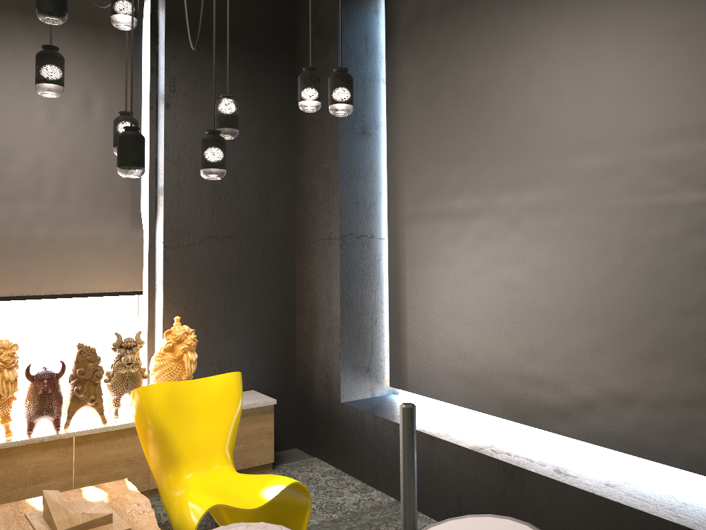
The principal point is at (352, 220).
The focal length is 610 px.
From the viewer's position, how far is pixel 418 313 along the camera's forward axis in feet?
14.6

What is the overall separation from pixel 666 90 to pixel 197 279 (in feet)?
11.0

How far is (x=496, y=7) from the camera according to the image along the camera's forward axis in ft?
12.8

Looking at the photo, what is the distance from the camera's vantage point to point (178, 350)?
404 cm

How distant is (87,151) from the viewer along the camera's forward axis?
4.45 m

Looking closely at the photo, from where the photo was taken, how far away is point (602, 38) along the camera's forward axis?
325 centimetres

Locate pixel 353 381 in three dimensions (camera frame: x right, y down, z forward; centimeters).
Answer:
(0, 121, 457)

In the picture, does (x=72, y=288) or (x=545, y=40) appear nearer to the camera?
(x=545, y=40)

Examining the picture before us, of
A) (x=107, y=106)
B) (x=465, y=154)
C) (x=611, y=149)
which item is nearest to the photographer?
(x=611, y=149)

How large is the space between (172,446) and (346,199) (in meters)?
2.12

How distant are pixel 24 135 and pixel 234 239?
164 centimetres

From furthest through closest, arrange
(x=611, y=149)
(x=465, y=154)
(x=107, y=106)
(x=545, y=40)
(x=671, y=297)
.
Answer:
(x=107, y=106) > (x=465, y=154) > (x=545, y=40) > (x=611, y=149) > (x=671, y=297)

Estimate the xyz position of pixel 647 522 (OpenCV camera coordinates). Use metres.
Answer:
(1.23, 1.26, 2.55)

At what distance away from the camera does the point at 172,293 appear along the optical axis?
14.8 ft

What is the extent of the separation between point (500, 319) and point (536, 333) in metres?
0.27

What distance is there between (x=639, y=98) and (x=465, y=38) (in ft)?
4.56

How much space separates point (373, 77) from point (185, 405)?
2797mm

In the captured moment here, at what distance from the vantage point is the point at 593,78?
10.8 feet

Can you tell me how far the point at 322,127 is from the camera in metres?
4.81

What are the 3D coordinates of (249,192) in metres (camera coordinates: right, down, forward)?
(-0.83, -0.23, 4.92)

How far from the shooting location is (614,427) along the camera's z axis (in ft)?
10.3

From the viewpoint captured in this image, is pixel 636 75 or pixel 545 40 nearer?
pixel 636 75

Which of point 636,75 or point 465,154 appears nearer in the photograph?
point 636,75
